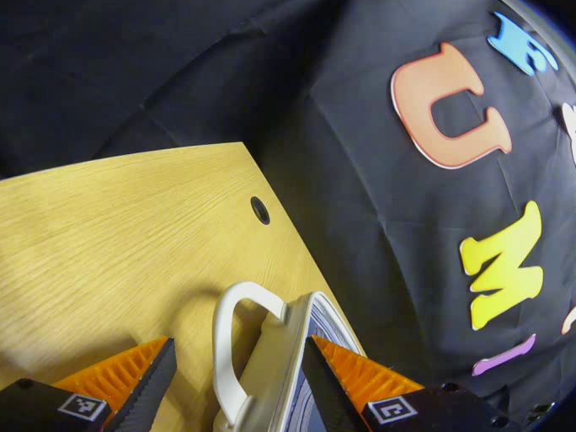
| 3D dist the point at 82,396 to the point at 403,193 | 554 mm |
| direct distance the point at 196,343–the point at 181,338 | 15 mm |
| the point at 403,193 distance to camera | 499 mm |
